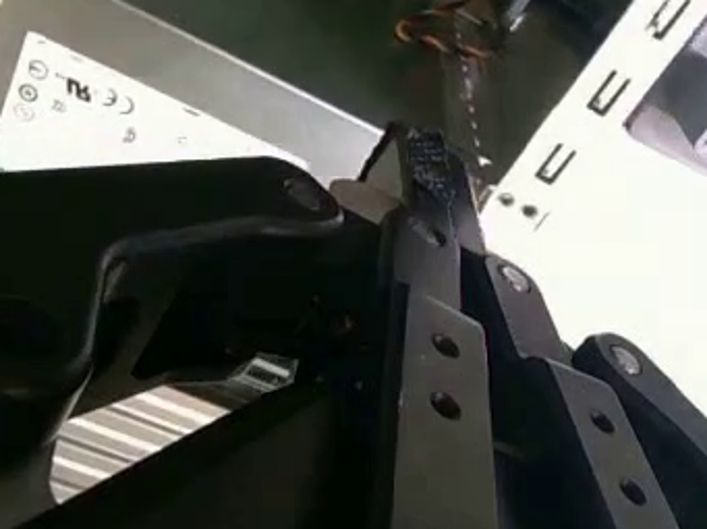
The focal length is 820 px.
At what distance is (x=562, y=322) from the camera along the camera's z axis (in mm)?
450

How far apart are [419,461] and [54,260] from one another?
0.039 metres

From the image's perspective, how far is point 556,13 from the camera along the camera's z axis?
0.662 feet

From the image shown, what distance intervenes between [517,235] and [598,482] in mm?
140

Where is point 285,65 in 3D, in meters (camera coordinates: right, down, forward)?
(-0.018, -0.054, 0.218)

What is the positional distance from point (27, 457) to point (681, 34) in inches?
6.50

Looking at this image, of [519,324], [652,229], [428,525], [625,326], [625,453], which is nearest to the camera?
[428,525]

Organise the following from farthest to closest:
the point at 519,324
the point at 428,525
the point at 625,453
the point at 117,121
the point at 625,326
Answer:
the point at 625,326 > the point at 117,121 > the point at 519,324 > the point at 625,453 > the point at 428,525

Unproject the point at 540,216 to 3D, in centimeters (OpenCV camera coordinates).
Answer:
(4.9, -1.3, 21.1)

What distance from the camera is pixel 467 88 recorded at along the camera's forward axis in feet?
0.883

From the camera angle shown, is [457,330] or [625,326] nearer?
[457,330]

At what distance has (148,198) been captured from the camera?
96 mm

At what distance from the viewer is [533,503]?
8.7cm

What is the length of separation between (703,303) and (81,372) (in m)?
0.426

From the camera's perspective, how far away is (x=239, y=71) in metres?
0.209

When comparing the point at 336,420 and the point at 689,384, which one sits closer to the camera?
the point at 336,420

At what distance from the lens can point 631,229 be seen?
0.413 m

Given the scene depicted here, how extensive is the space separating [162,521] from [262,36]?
0.592 ft

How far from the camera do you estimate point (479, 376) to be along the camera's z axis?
90mm

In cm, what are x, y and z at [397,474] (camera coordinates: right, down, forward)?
(0.4, 1.8, 7.1)

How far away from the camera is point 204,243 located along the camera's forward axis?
0.095 metres
